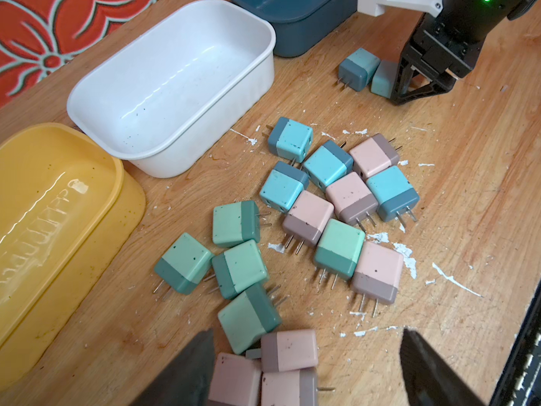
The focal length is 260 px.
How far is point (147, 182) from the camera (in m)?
0.33
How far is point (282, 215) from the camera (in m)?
0.30
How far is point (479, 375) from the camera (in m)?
0.23
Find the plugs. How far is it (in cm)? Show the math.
Position in the image: (349, 197)
Edges: (338, 179), (364, 219)
Size in pixels = sqrt((364 - 338)^2 + (219 - 179)^2) = 48 px
Physical size ≈ 4.9 cm
Distance from the camera = focal length * physical size / size in pixels = 260 * 4.9 / 48 = 26.5 cm
